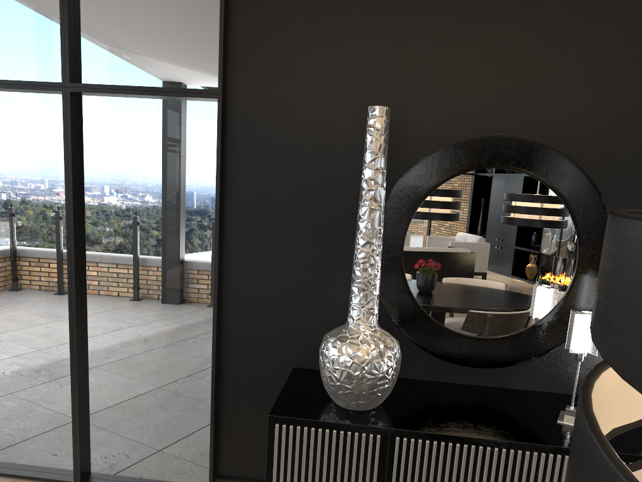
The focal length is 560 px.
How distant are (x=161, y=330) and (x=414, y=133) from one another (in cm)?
155

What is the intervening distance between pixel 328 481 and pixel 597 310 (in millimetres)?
2093

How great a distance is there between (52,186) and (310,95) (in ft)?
4.39

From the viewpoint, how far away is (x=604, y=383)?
0.36 meters

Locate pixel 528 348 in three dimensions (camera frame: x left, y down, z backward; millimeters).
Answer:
(-967, 497, -2564)

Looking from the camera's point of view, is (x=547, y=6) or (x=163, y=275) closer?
(x=547, y=6)

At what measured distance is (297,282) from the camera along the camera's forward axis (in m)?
2.69

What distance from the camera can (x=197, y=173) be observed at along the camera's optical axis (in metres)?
2.69

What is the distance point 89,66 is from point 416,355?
206 centimetres

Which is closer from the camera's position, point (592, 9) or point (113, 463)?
point (592, 9)

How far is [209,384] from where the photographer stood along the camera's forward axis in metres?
2.79

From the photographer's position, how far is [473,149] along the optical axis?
251 cm

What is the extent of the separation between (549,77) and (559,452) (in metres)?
1.55

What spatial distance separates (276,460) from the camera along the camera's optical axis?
7.08 feet

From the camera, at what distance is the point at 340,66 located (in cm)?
257

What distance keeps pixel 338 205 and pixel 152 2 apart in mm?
1236

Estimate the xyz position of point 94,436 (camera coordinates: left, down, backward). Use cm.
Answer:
(121, 104, -289)

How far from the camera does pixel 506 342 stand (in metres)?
2.57

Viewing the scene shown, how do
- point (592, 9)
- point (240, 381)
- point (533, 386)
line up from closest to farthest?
point (592, 9) < point (533, 386) < point (240, 381)

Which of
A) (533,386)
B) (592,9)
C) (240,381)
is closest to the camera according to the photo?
(592,9)

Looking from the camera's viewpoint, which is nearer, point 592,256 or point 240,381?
point 592,256

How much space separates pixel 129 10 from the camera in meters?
2.65

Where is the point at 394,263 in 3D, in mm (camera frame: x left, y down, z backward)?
(-340, 107, -2599)
